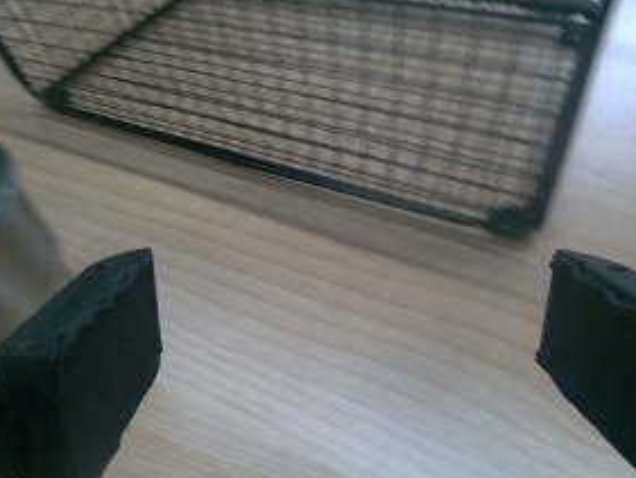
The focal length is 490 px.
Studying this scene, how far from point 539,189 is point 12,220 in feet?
0.679

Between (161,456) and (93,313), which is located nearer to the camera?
(93,313)

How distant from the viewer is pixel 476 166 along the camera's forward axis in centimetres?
25.2

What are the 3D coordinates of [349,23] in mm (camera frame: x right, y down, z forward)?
(23, -159, 365)

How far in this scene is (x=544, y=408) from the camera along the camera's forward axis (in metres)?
0.171

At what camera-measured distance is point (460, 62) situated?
1.043ft

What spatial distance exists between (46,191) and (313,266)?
164mm

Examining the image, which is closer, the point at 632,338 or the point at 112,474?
the point at 632,338

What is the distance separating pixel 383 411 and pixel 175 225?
0.137 meters

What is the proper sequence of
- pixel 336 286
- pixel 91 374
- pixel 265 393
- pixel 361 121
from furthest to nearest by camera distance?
pixel 361 121, pixel 336 286, pixel 265 393, pixel 91 374

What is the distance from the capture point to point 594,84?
292 mm

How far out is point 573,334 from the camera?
0.281ft

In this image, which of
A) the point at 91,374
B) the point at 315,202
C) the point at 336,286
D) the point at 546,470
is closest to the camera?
the point at 91,374

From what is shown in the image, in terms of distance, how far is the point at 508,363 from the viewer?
183 millimetres

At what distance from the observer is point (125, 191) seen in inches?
10.46

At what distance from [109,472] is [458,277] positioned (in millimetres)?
153

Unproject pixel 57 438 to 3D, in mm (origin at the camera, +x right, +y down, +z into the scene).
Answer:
(-34, 26, 63)

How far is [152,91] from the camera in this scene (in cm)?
32.8

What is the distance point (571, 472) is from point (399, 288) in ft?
0.289

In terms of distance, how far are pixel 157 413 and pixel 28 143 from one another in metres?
0.214

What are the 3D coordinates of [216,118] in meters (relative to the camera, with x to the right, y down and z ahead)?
(-0.062, -0.073, 0.297)

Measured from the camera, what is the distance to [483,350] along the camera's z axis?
0.187 m

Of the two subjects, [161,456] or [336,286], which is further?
[336,286]
